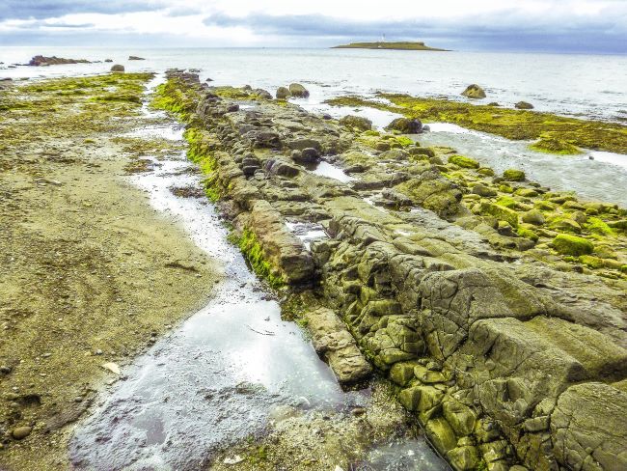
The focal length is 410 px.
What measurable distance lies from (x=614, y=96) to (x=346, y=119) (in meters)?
66.2

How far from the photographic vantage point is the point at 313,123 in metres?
36.8

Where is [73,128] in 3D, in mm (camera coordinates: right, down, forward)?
(-21078, -9372, 36125)

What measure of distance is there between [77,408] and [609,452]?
977cm

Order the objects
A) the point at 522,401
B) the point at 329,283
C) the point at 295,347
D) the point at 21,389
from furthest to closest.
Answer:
the point at 329,283, the point at 295,347, the point at 21,389, the point at 522,401

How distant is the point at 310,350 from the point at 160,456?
4.41 meters

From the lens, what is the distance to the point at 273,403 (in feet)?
30.5

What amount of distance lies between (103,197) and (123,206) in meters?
1.65

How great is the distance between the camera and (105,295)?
12.5 meters

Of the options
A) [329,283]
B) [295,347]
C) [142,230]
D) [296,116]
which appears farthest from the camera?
[296,116]

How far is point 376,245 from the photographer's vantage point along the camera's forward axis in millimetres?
12625

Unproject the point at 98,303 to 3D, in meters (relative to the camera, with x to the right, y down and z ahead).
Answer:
(-6.32, 2.00, 12.09)

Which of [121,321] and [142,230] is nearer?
[121,321]

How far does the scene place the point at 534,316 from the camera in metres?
8.94

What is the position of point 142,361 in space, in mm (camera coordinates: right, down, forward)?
(-4295, 3157, 10305)

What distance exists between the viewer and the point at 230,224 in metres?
19.0

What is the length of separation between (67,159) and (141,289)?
17467 mm

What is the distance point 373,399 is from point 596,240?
1368 cm

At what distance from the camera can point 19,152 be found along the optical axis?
26641 millimetres

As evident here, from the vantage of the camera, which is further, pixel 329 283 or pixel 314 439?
pixel 329 283

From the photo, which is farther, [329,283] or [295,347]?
[329,283]

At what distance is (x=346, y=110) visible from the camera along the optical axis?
53.8m

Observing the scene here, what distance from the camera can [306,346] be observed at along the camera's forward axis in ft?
37.0
